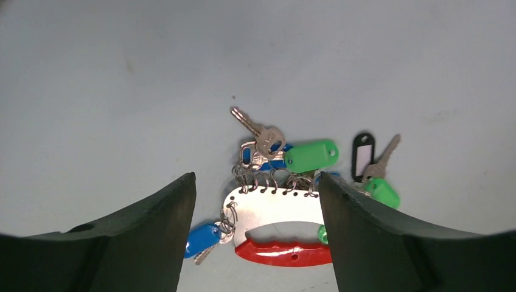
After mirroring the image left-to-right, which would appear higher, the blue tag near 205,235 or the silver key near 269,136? the silver key
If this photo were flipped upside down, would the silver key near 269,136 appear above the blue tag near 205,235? no
